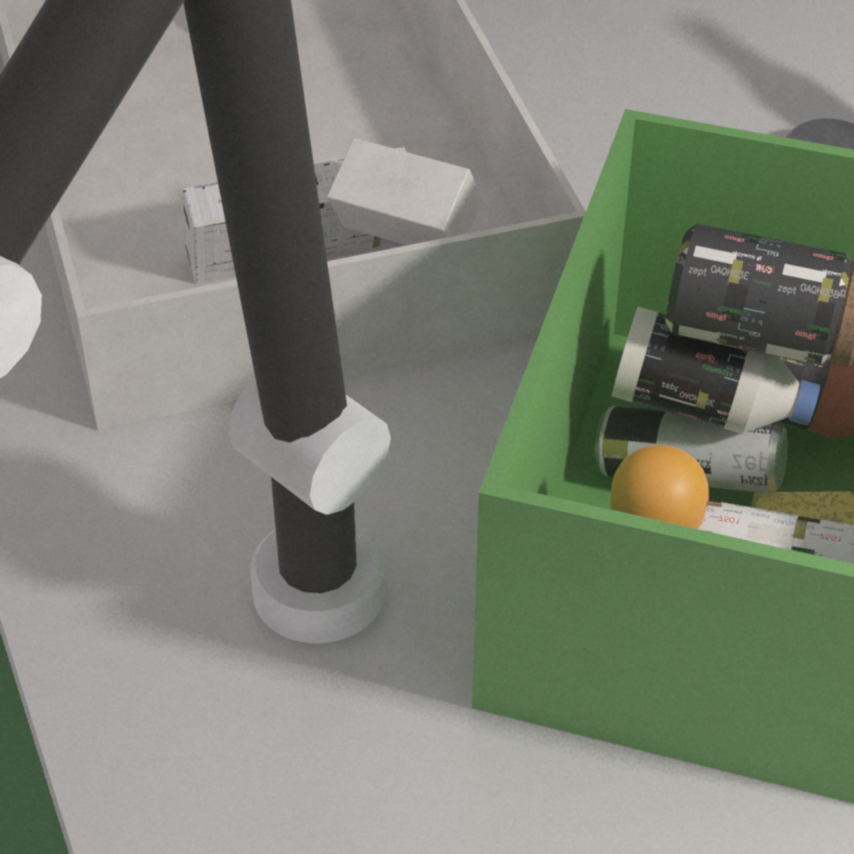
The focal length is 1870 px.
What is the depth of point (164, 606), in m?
1.338
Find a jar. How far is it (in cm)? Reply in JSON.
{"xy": [763, 296], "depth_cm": 124.3}
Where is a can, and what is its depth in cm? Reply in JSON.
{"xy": [704, 441], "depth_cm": 135.0}
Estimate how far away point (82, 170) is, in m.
1.680
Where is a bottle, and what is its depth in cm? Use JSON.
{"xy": [708, 379], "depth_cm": 130.0}
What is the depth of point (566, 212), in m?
1.483
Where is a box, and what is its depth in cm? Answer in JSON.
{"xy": [403, 195], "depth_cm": 145.8}
